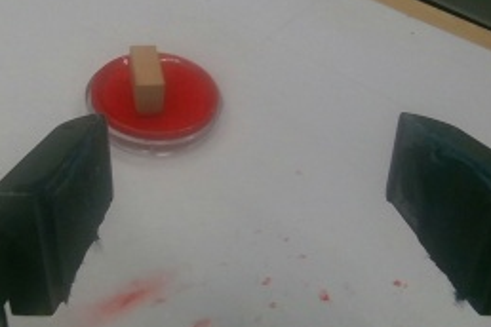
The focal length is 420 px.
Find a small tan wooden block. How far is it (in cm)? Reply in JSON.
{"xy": [143, 57], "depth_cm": 22.9}
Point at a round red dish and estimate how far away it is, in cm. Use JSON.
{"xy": [172, 128], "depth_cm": 22.6}
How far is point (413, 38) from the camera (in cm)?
37.9
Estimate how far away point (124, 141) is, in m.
0.226
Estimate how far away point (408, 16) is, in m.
0.409
